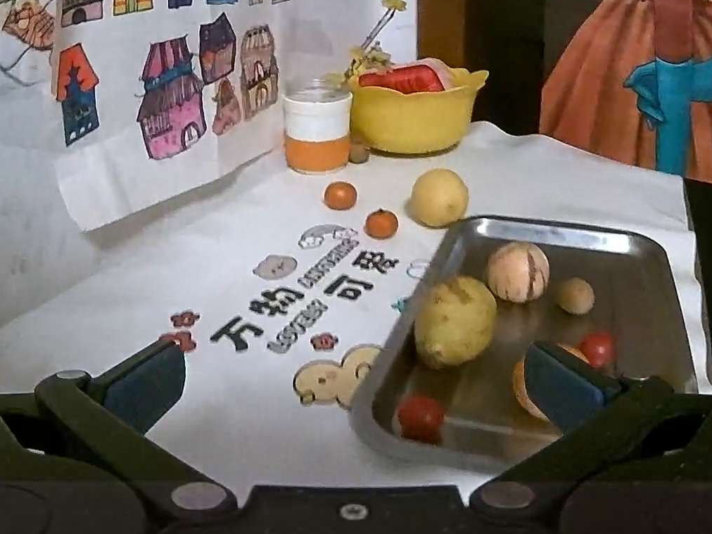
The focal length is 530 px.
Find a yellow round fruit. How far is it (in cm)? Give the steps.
Pixel: (440, 198)
Edge pixels: (428, 227), (450, 170)
Size in pixels = √((450 − 428)² + (227 − 170)²) = 61 px
Actual size ≈ 5.8 cm
Depth = focal length × actual size ÷ size in pixels = 530 × 5.8 ÷ 61 = 50.4 cm
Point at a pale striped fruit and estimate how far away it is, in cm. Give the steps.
Pixel: (518, 271)
Edge pixels: (517, 243), (517, 303)
Size in pixels = 303 − 243 = 60 px
Actual size ≈ 4.5 cm
Depth = focal length × actual size ÷ size in pixels = 530 × 4.5 ÷ 60 = 39.8 cm
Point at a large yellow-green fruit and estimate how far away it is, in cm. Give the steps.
Pixel: (454, 321)
Edge pixels: (414, 322), (496, 322)
Size in pixels = 496 − 414 = 82 px
Actual size ≈ 5.1 cm
Depth = focal length × actual size ÷ size in pixels = 530 × 5.1 ÷ 82 = 33.0 cm
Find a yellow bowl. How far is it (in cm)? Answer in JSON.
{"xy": [416, 120], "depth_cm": 63.6}
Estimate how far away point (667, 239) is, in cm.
45.3
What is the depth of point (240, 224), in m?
0.51
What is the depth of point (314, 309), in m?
0.39
